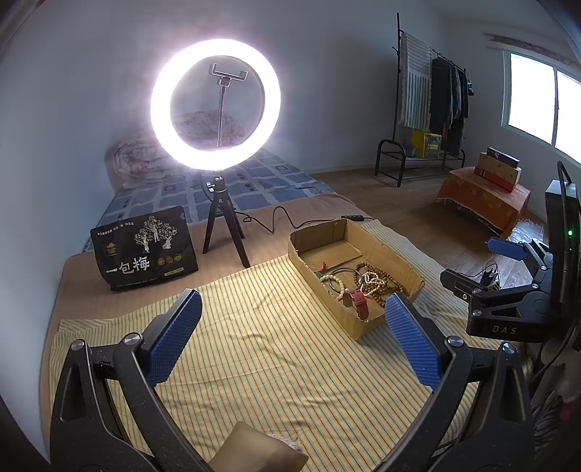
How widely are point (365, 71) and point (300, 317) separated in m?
2.273

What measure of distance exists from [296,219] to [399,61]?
1906 mm

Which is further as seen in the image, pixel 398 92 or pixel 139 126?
pixel 398 92

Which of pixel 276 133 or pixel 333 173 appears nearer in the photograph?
pixel 276 133

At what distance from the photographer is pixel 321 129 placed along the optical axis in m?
1.872

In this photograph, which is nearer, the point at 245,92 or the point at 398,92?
the point at 245,92

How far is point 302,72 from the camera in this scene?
152.6 cm

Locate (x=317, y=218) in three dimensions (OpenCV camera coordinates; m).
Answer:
(0.082, -0.033, 0.679)

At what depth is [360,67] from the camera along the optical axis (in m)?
1.665

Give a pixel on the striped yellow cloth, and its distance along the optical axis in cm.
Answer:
[261, 349], 32.0 cm

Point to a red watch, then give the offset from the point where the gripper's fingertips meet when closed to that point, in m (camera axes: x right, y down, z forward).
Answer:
(360, 300), offset (0.109, 0.078, 0.198)

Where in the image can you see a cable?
(273, 221)

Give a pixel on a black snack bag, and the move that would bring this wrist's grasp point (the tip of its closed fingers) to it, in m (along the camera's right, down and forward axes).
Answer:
(145, 249), offset (-0.309, 0.008, 0.274)

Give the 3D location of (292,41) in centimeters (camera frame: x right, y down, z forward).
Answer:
(0.9, -152.3, 134.1)

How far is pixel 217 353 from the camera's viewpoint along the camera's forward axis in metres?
0.306

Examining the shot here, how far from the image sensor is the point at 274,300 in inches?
16.11

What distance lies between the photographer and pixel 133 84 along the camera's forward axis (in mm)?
994

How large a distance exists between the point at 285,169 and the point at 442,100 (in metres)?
1.885

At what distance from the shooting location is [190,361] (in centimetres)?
28.6

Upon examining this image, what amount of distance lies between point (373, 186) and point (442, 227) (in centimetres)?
75.4

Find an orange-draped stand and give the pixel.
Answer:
[483,200]

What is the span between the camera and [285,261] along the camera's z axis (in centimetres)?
50.4

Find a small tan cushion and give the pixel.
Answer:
[258,452]
